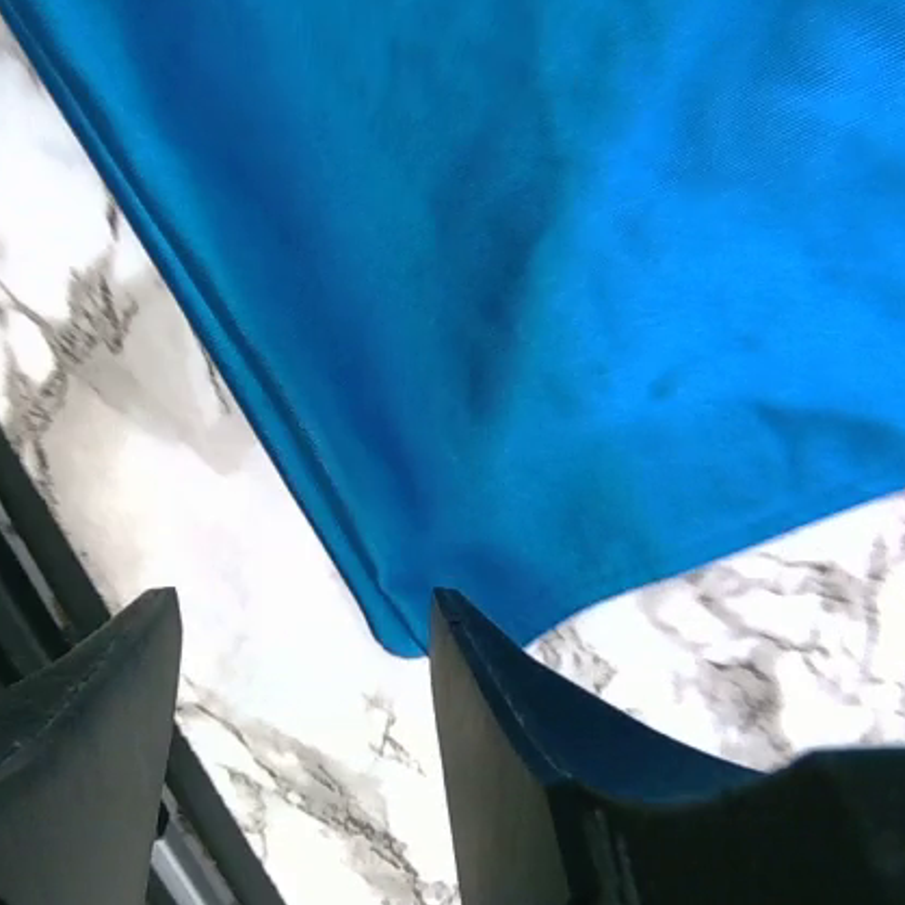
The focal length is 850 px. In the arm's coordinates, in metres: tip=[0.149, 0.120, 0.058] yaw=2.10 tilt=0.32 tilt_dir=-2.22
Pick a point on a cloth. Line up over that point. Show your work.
Cloth: pixel (587, 280)
Where the gripper would land: (336, 465)
Error right in the image ~ 0.048 m
Error up in the image ~ 0.045 m
Image right, in the arm's axes = (cos(yaw), sin(yaw)) = (cos(2.10), sin(2.10)) = (-0.505, 0.863)
Image up, in the arm's axes = (-sin(yaw), cos(yaw)) = (-0.863, -0.505)
Move = error right * image right + error up * image up = 0.048 * (-0.505, 0.863) + 0.045 * (-0.863, -0.505) = (-0.063, 0.019) m
Goal = tip + move = (0.149, 0.120) + (-0.063, 0.019) = (0.086, 0.139) m
Length of the move = sqrt((-0.063)**2 + 0.019**2) = 0.066 m
Lined up before moving (within 0.02 m)? 0.066 >= 0.02, so no
